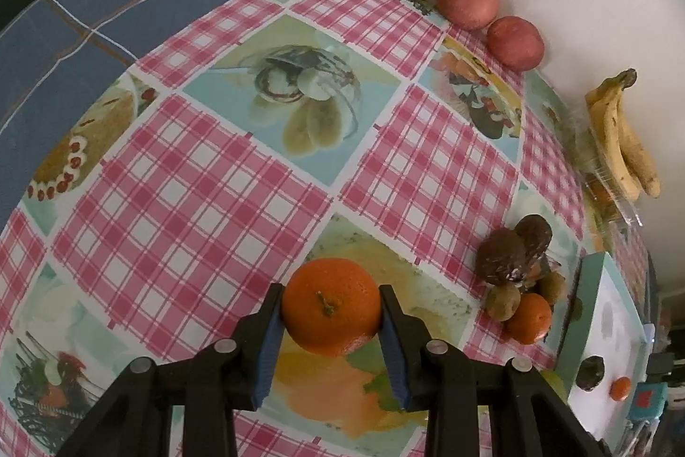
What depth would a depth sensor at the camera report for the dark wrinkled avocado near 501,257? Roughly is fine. Estimated at 15 cm.
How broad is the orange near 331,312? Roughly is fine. It measures about 4 cm.
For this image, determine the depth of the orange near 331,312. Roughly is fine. Looks like 9 cm.
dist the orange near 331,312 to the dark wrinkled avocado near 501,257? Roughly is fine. The distance is about 12 cm.
